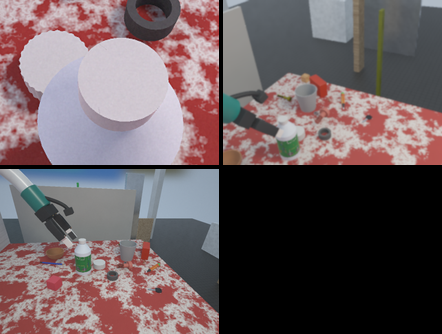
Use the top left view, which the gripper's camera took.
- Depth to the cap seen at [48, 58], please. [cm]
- approx. 24.4 centimetres
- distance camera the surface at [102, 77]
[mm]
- approx. 102 millimetres
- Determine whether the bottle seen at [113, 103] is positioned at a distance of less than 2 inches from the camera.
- no
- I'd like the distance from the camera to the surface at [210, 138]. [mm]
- approx. 256 millimetres
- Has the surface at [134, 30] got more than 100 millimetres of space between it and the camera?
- yes
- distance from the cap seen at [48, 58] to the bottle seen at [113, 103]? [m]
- approx. 0.156 metres
